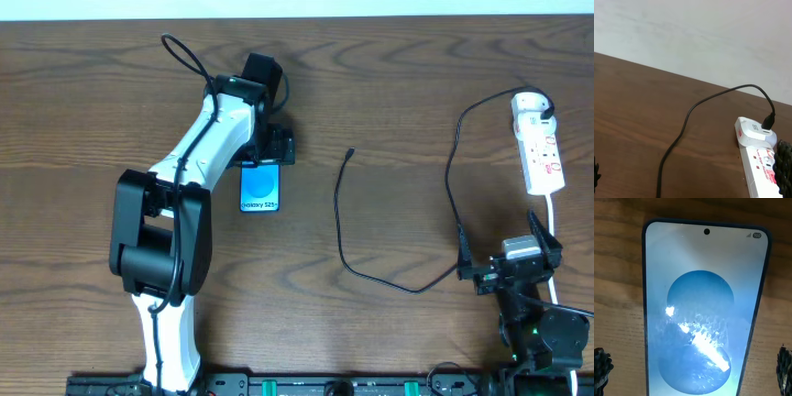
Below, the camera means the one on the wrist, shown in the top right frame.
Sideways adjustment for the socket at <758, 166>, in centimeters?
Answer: Right 12.6 centimeters.
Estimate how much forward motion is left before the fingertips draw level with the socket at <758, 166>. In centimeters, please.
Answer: Approximately 15.2 centimeters.
